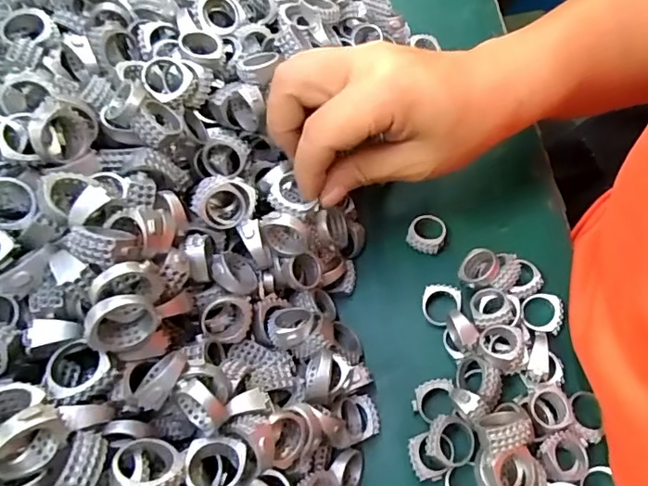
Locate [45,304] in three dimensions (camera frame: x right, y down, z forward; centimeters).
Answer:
(-10.5, 2.4, 22.9)

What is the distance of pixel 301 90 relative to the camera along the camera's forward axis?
0.245 meters

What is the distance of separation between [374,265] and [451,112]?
0.117 metres

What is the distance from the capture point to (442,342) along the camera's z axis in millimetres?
293

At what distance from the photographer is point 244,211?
0.914 feet

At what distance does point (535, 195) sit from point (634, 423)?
15.6cm

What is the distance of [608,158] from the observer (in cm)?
36.6

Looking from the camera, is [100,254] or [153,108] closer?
[100,254]

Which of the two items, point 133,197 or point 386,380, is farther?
point 386,380

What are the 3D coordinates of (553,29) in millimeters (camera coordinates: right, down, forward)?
(127, -118, 267)

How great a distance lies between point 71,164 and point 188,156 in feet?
0.179

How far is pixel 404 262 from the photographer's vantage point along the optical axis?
31.8 centimetres

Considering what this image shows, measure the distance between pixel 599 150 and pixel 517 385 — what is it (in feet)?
0.700

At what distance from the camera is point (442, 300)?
0.300m

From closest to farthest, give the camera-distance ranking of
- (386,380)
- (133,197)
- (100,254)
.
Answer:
(100,254) < (133,197) < (386,380)

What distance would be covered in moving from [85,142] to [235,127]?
0.241 feet

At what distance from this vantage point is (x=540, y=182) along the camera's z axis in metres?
0.317

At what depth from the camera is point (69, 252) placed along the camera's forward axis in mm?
225

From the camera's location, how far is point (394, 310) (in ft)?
1.011

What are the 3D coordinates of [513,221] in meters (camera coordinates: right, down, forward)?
(0.119, -0.013, 0.312)

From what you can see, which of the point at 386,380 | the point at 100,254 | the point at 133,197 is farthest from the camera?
the point at 386,380

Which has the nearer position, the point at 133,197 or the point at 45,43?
the point at 133,197
